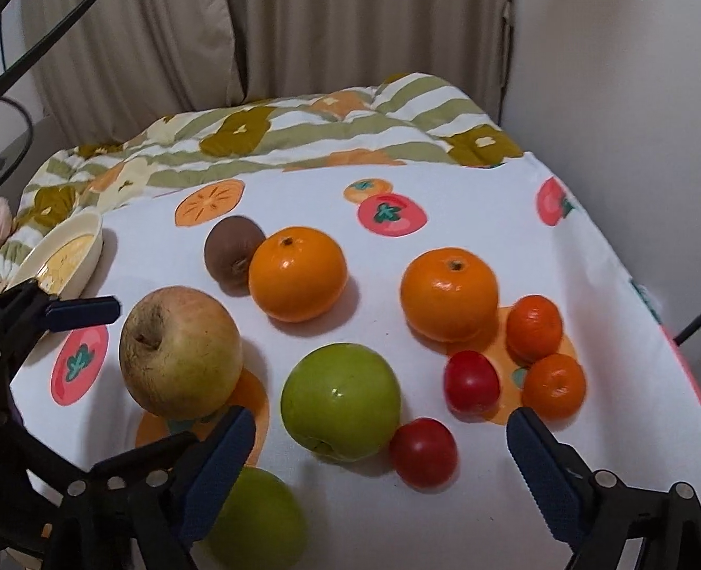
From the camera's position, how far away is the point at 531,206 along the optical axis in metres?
0.27

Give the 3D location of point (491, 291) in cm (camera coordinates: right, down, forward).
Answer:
(7.4, 0.2, 16.1)

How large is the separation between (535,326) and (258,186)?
28.9 cm

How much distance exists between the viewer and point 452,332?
0.538ft

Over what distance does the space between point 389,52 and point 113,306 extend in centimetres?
129.5

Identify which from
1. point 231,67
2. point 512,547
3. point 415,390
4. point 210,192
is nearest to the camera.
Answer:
point 512,547

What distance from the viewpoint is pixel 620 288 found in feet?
0.44

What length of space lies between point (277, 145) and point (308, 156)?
0.11 metres

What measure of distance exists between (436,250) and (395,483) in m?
0.13

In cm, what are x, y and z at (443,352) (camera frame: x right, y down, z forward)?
(5.4, 3.9, 18.0)

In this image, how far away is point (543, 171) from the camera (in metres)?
0.28

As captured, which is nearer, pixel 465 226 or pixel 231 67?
pixel 465 226

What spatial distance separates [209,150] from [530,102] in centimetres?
106.1

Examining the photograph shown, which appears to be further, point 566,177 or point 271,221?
point 566,177

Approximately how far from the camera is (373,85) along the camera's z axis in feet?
3.73

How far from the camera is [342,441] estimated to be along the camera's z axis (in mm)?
118

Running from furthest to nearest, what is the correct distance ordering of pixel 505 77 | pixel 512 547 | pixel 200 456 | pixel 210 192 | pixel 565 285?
pixel 505 77, pixel 210 192, pixel 565 285, pixel 512 547, pixel 200 456

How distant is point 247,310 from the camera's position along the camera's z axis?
21.4 cm

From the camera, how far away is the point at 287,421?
12.7 centimetres

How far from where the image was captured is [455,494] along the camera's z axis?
0.13 metres

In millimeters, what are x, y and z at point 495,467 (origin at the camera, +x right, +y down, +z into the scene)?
(72, 91, 132)

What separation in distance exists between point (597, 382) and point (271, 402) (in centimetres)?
19.2

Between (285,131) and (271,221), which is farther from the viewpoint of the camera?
(285,131)
